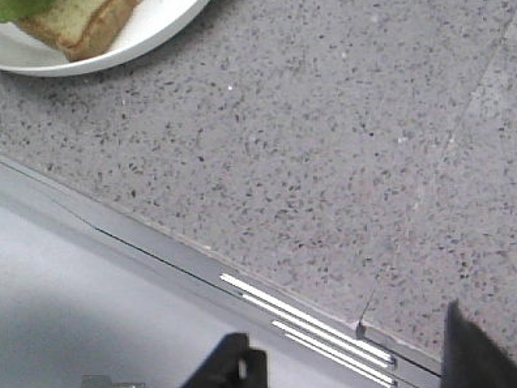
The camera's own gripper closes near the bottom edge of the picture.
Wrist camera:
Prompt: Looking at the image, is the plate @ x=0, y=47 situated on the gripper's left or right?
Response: Left.

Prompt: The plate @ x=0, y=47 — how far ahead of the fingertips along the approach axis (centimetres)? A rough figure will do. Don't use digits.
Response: Twenty-four centimetres.

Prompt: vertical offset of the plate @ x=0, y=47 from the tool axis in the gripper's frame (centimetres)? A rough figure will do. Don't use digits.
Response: Up: three centimetres.

